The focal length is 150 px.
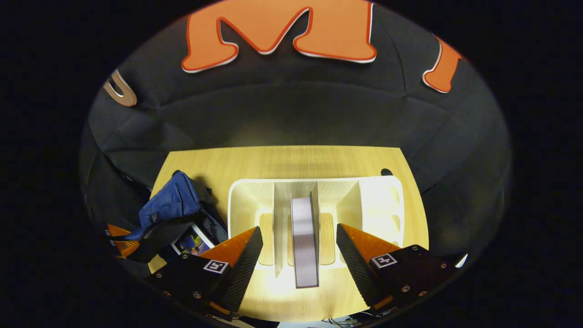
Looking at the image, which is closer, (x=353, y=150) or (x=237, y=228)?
(x=237, y=228)

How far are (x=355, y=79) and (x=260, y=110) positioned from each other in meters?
0.239

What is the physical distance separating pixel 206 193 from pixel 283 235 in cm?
27.1

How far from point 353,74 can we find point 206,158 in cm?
57.0

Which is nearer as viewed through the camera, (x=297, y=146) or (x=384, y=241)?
(x=384, y=241)

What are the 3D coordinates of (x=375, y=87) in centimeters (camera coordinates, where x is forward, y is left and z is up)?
(24.3, -19.0, 20.9)

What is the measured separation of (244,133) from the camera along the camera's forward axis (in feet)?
1.406

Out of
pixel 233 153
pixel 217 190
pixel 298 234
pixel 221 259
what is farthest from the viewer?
pixel 233 153

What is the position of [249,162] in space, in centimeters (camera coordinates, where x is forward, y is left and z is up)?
(49.3, 14.9, 2.0)

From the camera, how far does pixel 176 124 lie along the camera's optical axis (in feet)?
1.037

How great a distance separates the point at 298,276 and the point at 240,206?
0.214m

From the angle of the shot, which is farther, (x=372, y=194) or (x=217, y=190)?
(x=217, y=190)

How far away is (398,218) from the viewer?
0.736ft

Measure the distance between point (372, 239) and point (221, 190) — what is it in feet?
1.493

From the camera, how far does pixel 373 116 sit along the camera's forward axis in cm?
34.3

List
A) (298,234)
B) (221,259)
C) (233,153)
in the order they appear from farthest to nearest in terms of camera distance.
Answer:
(233,153), (298,234), (221,259)

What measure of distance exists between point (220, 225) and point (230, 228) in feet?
0.348

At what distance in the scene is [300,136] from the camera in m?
0.460

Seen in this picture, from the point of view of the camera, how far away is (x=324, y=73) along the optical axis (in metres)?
0.225

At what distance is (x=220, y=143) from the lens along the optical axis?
0.482 meters

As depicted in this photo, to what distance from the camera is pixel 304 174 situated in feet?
1.550

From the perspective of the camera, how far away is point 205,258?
6.8 centimetres

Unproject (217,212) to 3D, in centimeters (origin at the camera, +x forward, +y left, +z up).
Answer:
(38.5, 22.7, -15.2)
